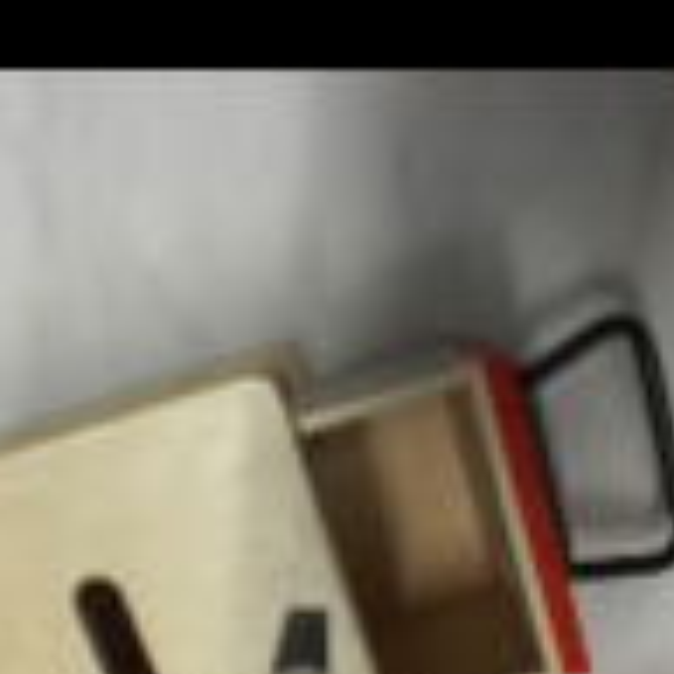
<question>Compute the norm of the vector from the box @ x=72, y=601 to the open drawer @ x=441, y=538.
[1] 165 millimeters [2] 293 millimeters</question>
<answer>[1] 165 millimeters</answer>
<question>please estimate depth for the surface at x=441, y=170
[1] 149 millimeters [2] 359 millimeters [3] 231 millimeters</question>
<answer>[2] 359 millimeters</answer>
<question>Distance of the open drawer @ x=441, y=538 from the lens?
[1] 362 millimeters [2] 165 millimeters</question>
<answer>[1] 362 millimeters</answer>
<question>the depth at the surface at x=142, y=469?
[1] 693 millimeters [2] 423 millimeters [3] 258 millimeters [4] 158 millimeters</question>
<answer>[3] 258 millimeters</answer>
